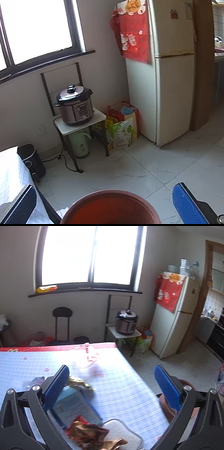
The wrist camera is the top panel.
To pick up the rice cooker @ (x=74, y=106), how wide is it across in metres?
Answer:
0.28 m.
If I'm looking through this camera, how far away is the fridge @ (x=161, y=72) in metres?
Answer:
1.18 m.
